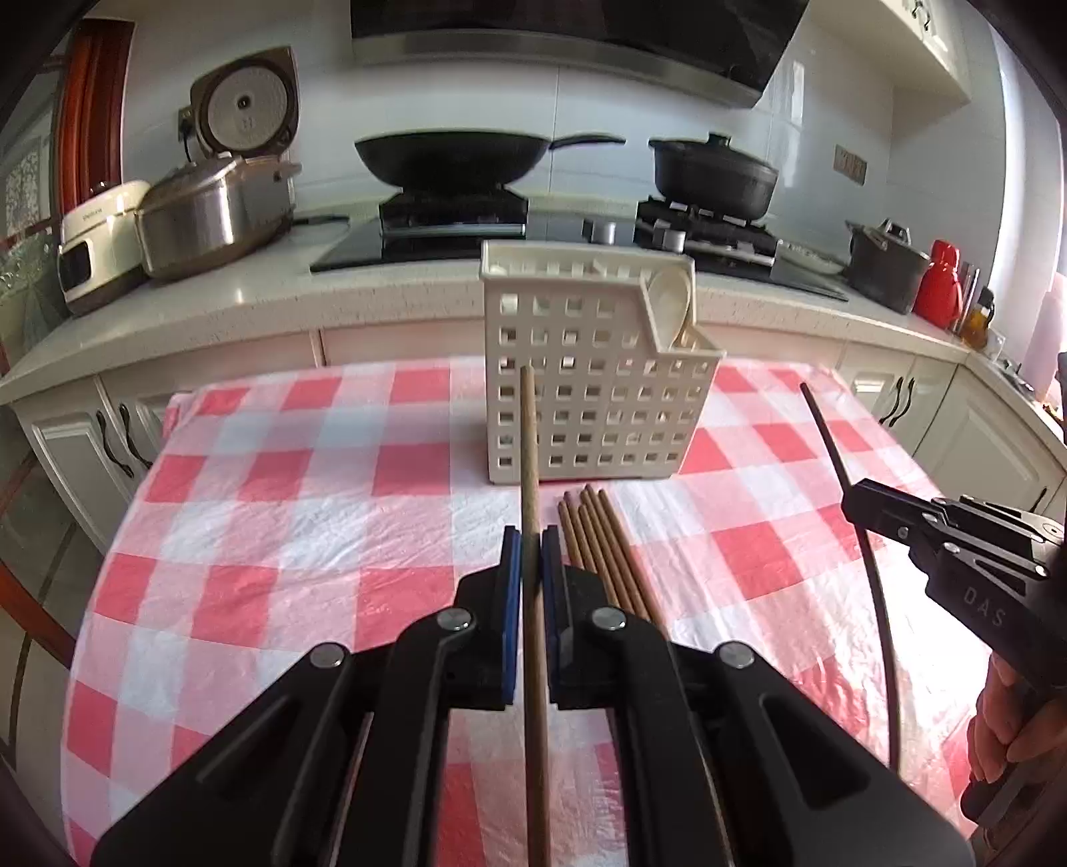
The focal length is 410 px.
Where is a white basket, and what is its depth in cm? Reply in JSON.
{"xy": [620, 401], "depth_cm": 24.9}
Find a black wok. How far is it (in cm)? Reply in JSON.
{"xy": [439, 161], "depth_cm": 45.3}
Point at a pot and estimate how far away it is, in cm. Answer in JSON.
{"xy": [709, 176], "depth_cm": 52.5}
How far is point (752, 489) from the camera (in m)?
0.295
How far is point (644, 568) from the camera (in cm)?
23.7
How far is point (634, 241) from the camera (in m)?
0.570
